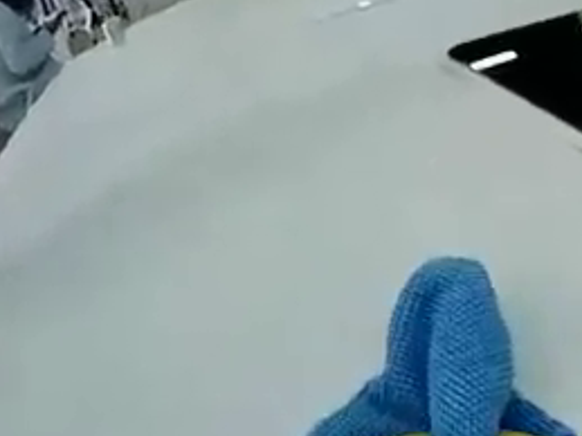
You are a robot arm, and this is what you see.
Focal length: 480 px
[INFO] point (x=515, y=201) or point (x=221, y=192) farther away: point (x=221, y=192)
[INFO] point (x=311, y=75) or point (x=571, y=300) farther away: point (x=311, y=75)
[INFO] point (x=232, y=149) or point (x=349, y=5) farther away: point (x=349, y=5)
[INFO] point (x=470, y=106) depth estimate (centimetres): 25.4
